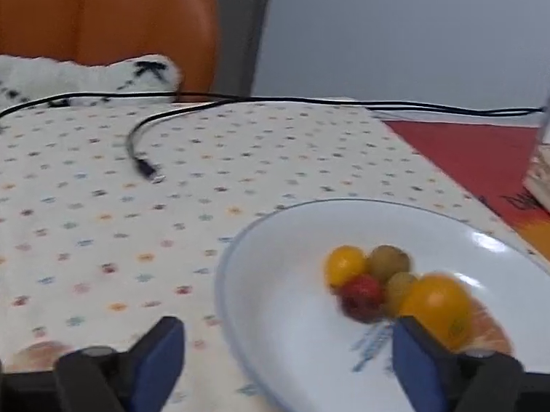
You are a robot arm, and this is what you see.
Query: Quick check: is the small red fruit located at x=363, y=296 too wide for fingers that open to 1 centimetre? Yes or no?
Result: Yes.
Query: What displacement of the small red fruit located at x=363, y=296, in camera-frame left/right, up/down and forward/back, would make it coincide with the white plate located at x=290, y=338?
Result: 3.8 centimetres left, 1.9 centimetres down, 1.5 centimetres back.
